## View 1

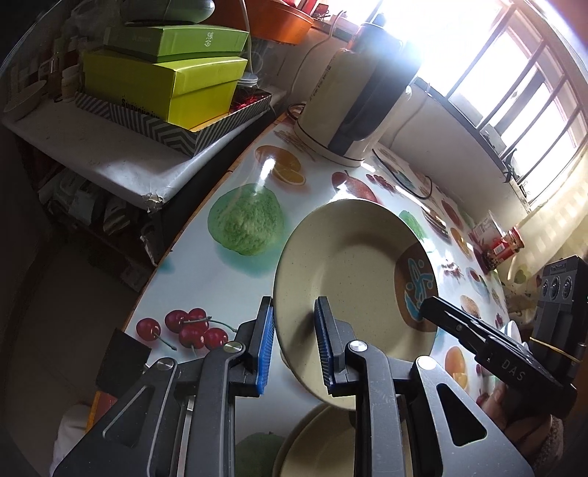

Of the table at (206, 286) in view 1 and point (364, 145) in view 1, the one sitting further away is point (364, 145) in view 1.
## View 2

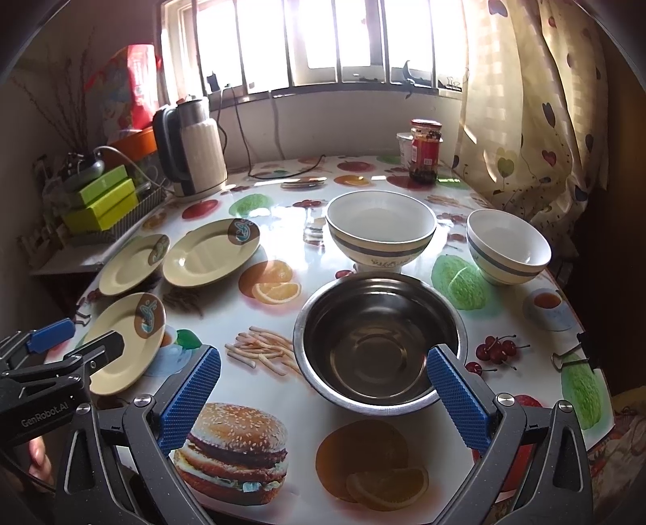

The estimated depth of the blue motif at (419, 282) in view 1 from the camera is 17 centimetres.
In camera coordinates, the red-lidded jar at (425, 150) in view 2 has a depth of 43 centimetres.
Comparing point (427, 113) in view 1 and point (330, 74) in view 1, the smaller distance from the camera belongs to point (330, 74) in view 1.
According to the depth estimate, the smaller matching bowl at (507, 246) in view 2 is 24 centimetres from the camera.
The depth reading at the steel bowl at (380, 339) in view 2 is 21 centimetres.
